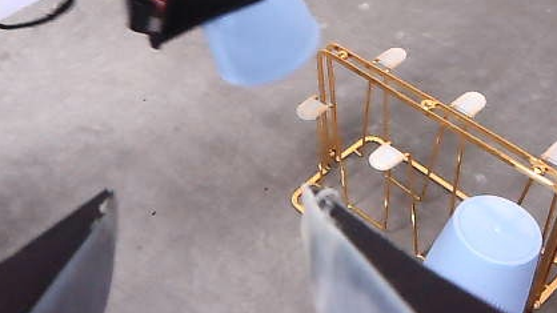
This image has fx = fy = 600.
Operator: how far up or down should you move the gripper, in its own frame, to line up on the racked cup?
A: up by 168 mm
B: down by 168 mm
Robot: B
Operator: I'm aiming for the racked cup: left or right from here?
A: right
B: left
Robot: A
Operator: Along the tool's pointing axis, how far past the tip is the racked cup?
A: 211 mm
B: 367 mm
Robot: A
